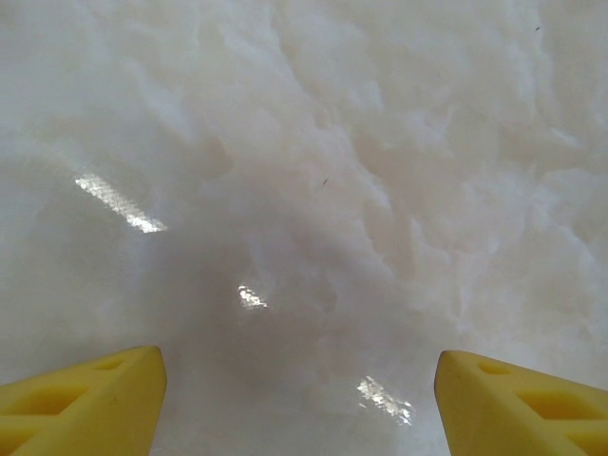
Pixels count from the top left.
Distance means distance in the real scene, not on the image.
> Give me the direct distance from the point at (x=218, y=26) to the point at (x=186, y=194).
5.4cm
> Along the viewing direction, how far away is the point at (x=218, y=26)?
11.6cm
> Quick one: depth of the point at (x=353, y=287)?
12.3cm
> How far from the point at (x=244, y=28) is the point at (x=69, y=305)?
9.8cm
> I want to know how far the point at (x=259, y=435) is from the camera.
11.2cm
